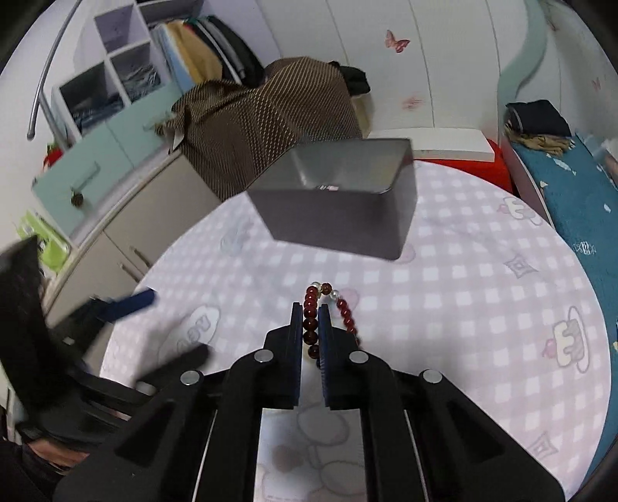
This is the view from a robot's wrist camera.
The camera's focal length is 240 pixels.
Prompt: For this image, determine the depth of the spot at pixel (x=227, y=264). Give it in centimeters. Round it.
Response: 27

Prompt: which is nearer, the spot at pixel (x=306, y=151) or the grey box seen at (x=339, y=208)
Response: grey box seen at (x=339, y=208)

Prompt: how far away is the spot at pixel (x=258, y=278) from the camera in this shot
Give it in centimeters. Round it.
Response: 23

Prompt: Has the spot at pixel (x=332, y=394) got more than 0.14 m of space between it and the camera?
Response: Nope

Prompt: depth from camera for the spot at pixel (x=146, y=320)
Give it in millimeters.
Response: 247

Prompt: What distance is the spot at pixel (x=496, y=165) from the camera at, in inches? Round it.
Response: 29

